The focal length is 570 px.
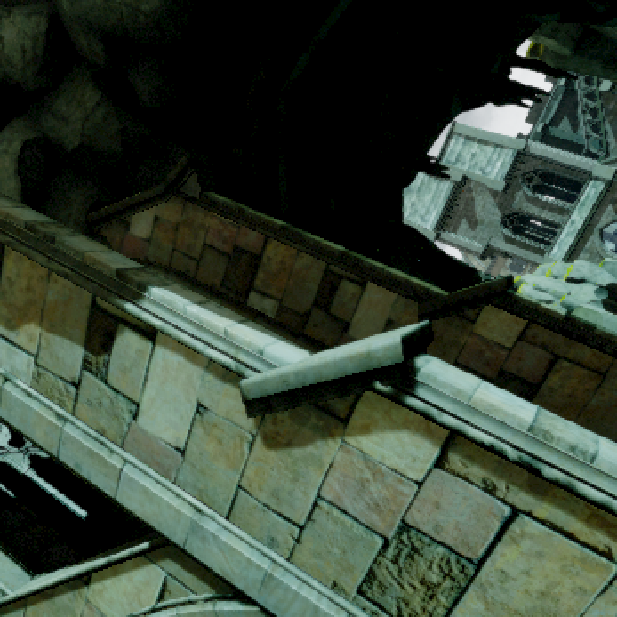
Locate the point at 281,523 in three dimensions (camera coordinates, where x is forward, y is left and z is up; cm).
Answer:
(475, 24, -190)

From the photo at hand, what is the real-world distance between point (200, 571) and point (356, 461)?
86.3 inches

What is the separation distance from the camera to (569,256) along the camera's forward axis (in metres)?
46.6

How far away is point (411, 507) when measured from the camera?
14.0ft

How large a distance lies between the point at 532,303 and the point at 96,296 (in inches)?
270

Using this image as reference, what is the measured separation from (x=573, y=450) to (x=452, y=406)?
809mm

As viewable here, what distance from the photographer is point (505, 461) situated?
3.96 meters

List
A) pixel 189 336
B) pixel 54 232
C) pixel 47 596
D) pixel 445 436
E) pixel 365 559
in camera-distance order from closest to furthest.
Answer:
1. pixel 445 436
2. pixel 365 559
3. pixel 189 336
4. pixel 54 232
5. pixel 47 596

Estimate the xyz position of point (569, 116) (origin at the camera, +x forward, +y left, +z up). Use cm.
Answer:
(4964, -1959, 1399)

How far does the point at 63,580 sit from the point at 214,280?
678 cm

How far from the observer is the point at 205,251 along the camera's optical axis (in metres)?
11.6

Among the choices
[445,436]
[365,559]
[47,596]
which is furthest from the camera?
[47,596]

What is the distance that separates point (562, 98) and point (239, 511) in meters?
51.7

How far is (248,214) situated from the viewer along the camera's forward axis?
11.3 m

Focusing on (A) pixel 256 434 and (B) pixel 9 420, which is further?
(B) pixel 9 420

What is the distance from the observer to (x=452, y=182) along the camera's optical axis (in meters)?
49.9

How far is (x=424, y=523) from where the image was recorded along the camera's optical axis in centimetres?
423

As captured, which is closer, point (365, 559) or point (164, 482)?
point (365, 559)

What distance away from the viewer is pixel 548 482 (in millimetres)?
3865

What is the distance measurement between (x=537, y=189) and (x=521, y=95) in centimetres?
3989

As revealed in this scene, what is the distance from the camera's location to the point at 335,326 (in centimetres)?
1068

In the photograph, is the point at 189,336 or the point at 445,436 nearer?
the point at 445,436

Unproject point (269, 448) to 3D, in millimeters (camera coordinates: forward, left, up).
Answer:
(4717, 342, -1216)
